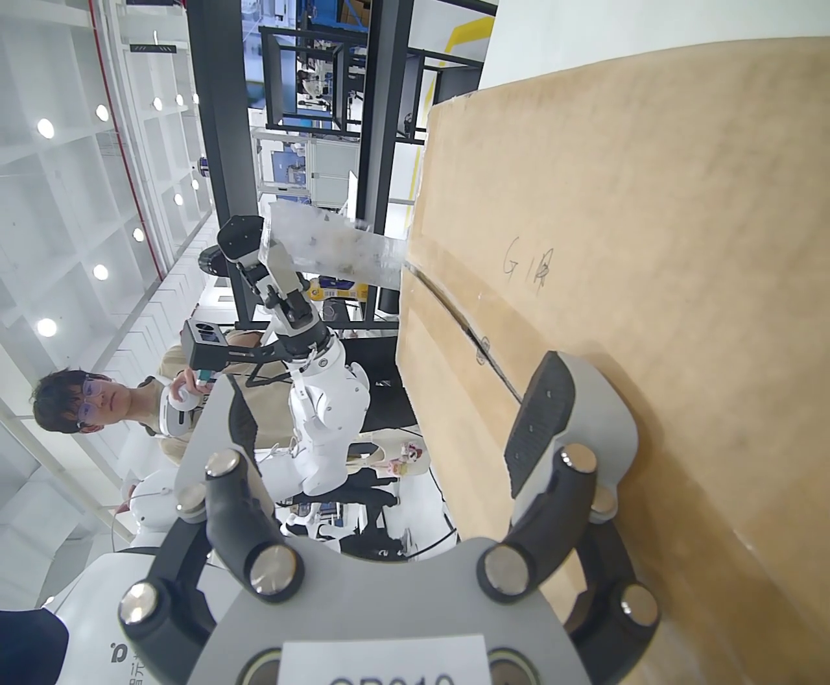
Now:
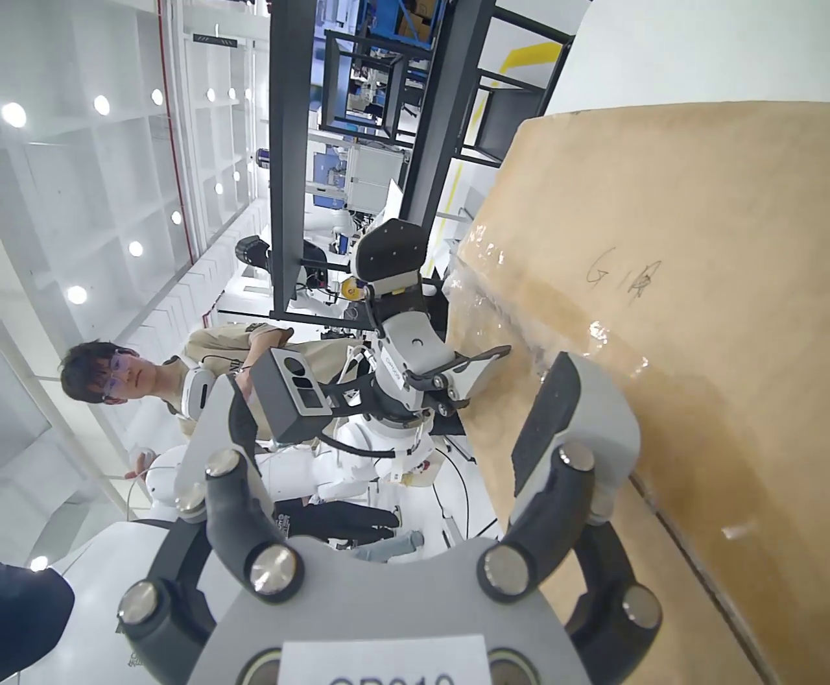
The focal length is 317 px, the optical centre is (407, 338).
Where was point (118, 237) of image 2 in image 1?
[80, 262]
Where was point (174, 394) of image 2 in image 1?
[152, 414]
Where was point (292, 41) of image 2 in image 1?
[215, 44]
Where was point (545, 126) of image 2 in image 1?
[448, 112]
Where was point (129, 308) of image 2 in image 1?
[102, 334]
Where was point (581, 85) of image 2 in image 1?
[510, 59]
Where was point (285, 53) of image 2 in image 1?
[209, 57]
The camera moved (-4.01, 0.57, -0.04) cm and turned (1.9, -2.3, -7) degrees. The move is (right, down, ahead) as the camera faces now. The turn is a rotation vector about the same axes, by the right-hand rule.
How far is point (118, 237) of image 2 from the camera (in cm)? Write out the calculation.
Same point in image 1: (80, 262)
Lens distortion: too large to triangulate
Depth by eye: about 375.3 cm
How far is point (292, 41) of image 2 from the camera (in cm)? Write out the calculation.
Same point in image 1: (215, 44)
Lens distortion: too large to triangulate
Depth by eye: about 54.0 cm
